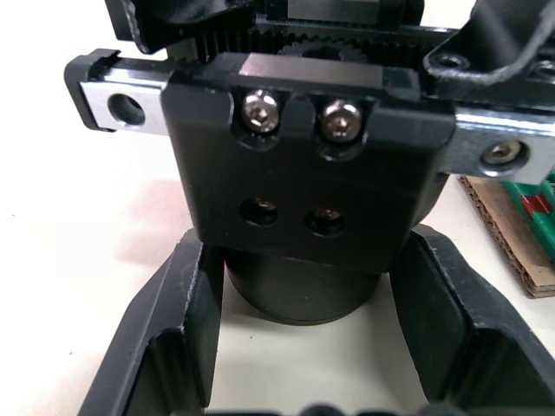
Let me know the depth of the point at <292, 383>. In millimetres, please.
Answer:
around 79 millimetres
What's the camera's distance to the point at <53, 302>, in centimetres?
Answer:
around 9.1 centimetres
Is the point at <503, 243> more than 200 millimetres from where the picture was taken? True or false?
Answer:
false
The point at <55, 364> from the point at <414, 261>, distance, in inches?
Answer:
around 3.4 inches
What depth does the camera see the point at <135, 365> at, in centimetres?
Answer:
around 5.3 centimetres
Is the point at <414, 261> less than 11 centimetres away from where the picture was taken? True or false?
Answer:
true
